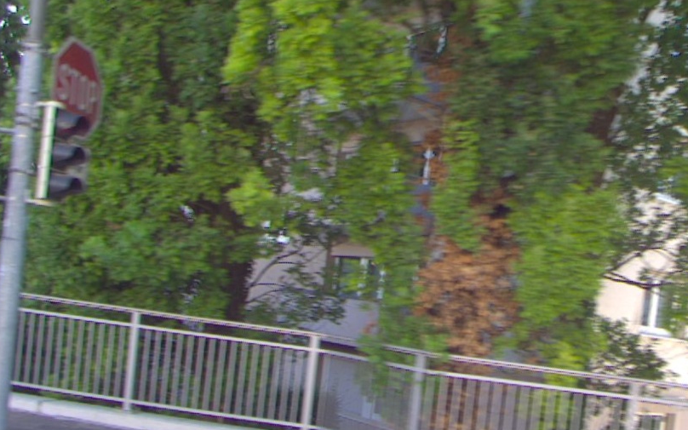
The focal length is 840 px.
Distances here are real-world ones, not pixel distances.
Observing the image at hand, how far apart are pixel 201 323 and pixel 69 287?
2.11m

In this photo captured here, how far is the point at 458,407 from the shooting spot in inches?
357

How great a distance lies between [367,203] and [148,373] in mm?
4359

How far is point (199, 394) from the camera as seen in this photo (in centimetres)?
1072

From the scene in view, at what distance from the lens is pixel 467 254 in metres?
8.64

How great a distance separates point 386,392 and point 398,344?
0.51 meters

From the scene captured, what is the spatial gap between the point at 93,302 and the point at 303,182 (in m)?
3.35

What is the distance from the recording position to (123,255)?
9736 millimetres

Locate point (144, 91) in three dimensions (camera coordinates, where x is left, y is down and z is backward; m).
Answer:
(2.14, -1.26, -10.20)

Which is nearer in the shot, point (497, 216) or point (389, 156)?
point (389, 156)

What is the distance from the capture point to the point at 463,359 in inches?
320

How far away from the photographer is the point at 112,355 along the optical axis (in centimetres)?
1077

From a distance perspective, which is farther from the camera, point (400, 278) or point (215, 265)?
point (215, 265)

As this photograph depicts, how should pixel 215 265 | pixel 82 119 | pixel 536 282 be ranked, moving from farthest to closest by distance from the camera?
pixel 215 265 → pixel 82 119 → pixel 536 282

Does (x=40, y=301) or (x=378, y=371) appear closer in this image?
(x=378, y=371)

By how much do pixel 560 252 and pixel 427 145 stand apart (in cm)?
189

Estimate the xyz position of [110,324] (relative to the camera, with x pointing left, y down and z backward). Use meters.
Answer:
(2.63, 1.24, -10.18)

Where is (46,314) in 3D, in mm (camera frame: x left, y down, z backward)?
(3848, 1312, -11903)

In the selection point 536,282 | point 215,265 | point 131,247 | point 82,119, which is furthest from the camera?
point 215,265

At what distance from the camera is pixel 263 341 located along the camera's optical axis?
10.9 meters

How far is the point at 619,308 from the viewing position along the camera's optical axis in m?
16.1

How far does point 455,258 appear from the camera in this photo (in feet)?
28.7

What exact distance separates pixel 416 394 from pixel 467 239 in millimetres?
1585
